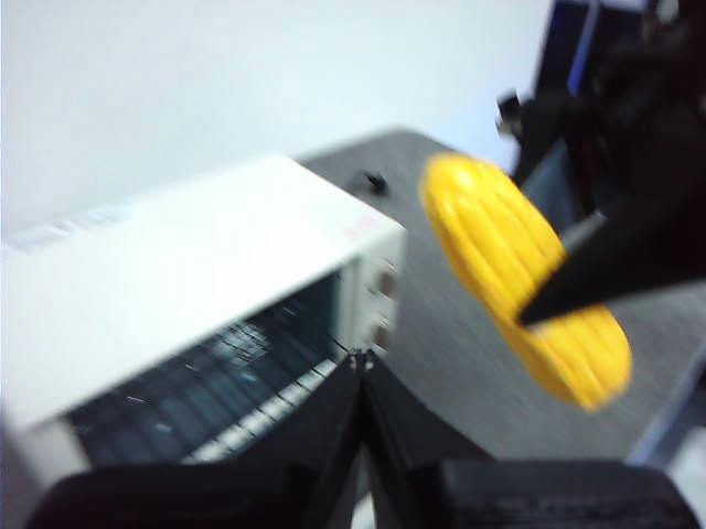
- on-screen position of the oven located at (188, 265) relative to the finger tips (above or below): above
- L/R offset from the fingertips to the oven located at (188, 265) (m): 0.150 to the left
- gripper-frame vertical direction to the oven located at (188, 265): down
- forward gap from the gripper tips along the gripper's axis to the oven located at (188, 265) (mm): 299
